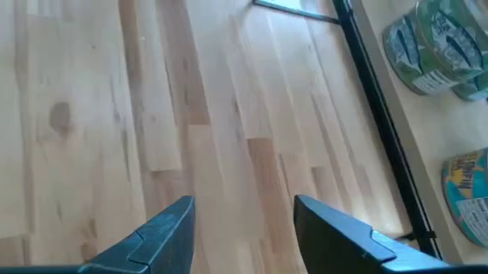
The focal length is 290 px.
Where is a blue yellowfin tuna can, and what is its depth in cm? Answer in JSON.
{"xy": [468, 170], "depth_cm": 22.9}
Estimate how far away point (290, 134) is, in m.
0.384
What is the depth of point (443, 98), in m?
0.295
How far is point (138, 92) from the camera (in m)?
0.300
